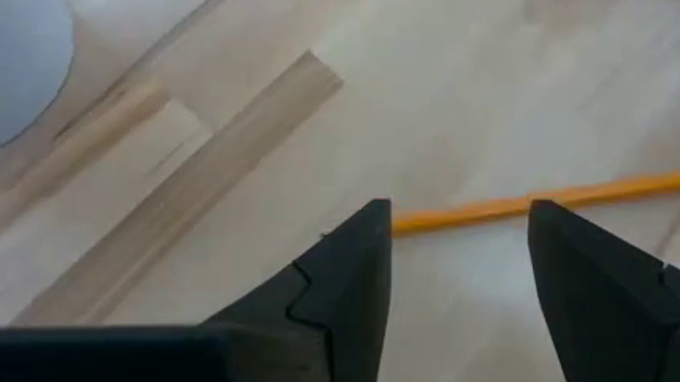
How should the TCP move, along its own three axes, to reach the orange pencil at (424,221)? Left 0.7 cm; down 4.7 cm; forward 8.5 cm
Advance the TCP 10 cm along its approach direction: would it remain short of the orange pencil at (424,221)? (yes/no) No
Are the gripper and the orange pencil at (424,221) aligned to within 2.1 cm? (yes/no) No
